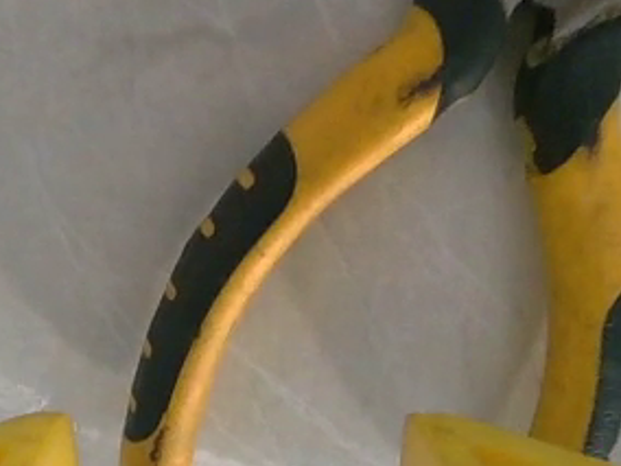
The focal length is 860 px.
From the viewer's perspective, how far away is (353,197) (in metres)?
0.138

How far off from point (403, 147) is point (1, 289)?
6.9 centimetres

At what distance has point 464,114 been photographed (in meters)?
0.135

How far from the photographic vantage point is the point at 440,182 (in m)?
0.138

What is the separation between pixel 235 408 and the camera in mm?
146

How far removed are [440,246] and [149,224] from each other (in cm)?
4.7

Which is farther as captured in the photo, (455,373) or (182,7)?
(455,373)

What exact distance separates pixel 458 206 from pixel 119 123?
0.181 ft

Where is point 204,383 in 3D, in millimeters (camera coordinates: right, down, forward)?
(-16, 22, 131)

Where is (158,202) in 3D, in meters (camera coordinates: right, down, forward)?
(-0.024, -0.005, 0.135)

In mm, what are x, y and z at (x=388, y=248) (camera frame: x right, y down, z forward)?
(12, 2, 141)

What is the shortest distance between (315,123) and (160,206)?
0.030 meters

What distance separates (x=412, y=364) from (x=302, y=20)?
59 mm

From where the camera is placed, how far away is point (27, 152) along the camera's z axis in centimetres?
13.1

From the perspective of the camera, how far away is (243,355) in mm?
144

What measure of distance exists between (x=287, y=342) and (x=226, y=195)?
3.0cm

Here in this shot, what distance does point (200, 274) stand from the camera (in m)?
0.126

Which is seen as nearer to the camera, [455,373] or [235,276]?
[235,276]

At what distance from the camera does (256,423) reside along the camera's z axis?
0.483 feet

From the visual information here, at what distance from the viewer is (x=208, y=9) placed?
128mm
